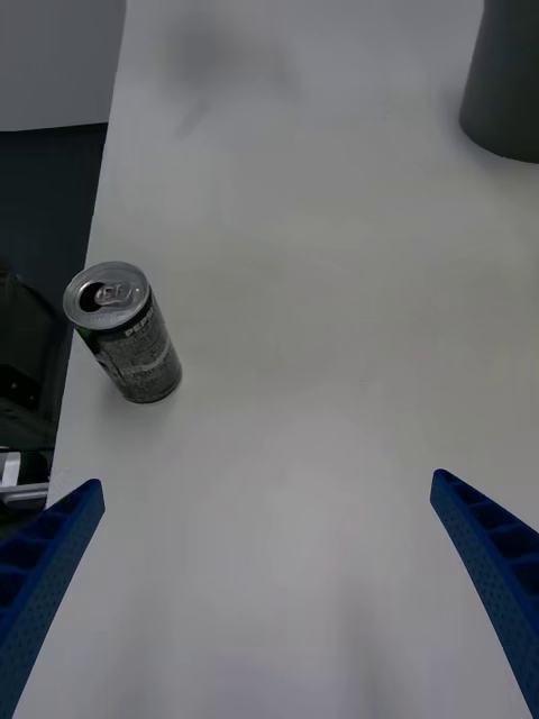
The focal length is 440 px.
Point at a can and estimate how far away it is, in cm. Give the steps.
Position in the image: (120, 334)
Edge pixels: (90, 351), (161, 315)
Span in pixels = sqrt((161 - 90)**2 + (351 - 315)**2) = 80 px
Physical span ~ 4.9 cm
Distance = focal length * physical span / span in pixels = 440 * 4.9 / 80 = 26.9 cm
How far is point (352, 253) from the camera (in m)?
0.416
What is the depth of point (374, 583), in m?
0.271
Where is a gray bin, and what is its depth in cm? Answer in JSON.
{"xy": [505, 78], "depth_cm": 43.6}
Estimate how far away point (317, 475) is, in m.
0.306
